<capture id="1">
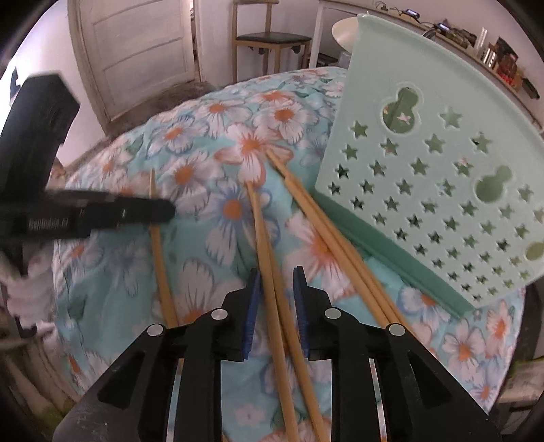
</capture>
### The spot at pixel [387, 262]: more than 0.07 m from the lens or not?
Yes

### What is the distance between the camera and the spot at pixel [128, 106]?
Maybe 1.033 m.

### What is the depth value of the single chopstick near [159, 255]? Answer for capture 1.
0.136 m.

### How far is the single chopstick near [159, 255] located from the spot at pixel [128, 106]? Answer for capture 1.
Straight line: 1.598 m.

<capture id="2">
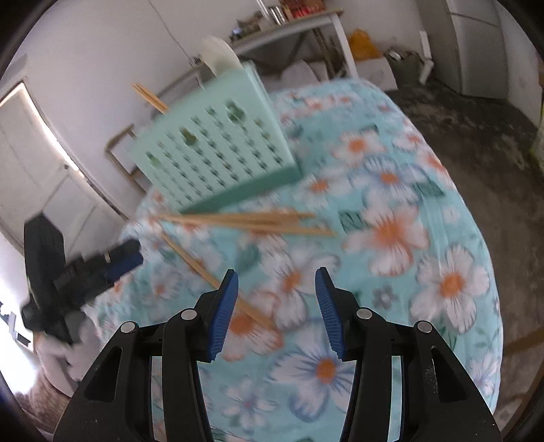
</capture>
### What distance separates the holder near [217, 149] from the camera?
The holder near [217, 149] sits about 0.209 m away.

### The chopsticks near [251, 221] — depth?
Approximately 0.218 m.

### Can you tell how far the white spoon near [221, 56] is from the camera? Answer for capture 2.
The camera is 0.147 m from the white spoon near [221, 56].

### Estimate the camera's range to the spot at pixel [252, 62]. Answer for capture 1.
It's about 1.156 m away.

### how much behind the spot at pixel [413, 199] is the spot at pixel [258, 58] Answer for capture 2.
My estimate is 1.282 m.

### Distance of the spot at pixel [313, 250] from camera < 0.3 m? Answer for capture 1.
Yes

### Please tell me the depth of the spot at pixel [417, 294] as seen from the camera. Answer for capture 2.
0.111 m from the camera.

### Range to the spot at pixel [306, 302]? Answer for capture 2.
The spot at pixel [306, 302] sits about 0.144 m away.

